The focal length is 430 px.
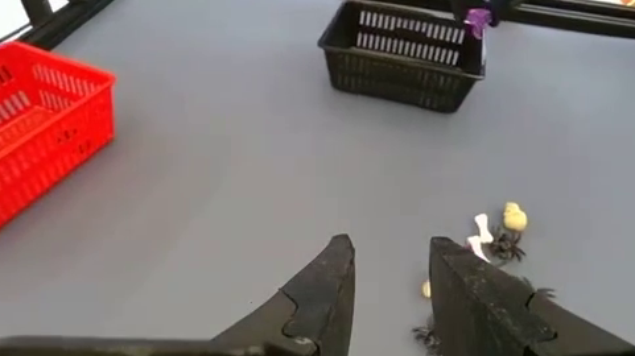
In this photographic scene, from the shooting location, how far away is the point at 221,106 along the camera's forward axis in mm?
409

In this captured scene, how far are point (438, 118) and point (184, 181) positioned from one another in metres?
0.241

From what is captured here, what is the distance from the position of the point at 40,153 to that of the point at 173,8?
0.988ft

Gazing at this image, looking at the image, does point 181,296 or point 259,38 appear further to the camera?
point 259,38

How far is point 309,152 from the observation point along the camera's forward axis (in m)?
0.370

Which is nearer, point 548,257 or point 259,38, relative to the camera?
point 548,257

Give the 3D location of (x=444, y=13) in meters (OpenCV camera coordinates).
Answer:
(0.172, -0.222, 0.572)

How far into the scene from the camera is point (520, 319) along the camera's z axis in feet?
0.205

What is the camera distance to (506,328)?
0.202 ft

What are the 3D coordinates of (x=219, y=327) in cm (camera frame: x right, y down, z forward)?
(-5.9, 9.1, 25.9)

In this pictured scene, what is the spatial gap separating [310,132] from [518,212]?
187 millimetres

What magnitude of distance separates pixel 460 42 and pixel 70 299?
42.3 cm

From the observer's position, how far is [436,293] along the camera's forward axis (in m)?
0.095

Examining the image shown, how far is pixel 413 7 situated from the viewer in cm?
58.5

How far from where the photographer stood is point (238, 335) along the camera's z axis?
0.199 feet

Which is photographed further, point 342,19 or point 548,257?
point 342,19

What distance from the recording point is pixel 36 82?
0.379m
